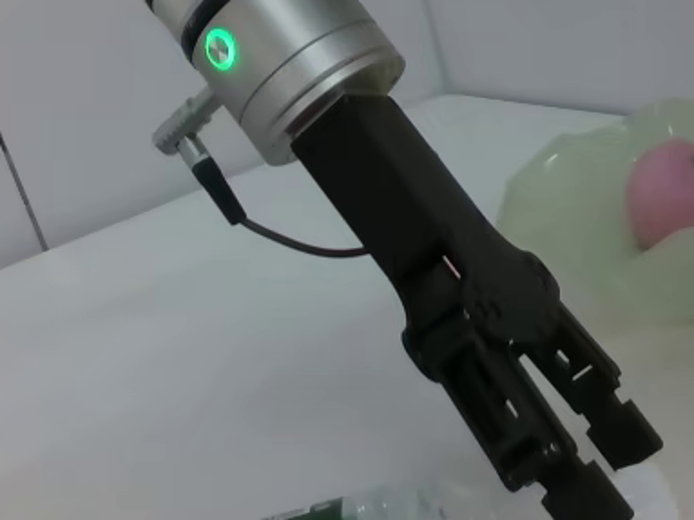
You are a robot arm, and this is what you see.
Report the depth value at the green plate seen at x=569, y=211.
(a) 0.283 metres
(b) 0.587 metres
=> (b)
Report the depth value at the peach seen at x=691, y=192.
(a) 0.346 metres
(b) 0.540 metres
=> (b)
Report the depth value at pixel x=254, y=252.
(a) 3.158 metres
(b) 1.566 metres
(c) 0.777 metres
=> (c)
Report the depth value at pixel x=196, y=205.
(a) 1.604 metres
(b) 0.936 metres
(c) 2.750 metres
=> (b)
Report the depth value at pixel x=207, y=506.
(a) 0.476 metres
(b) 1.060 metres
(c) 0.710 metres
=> (a)
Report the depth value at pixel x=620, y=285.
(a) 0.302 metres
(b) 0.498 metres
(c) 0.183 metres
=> (b)
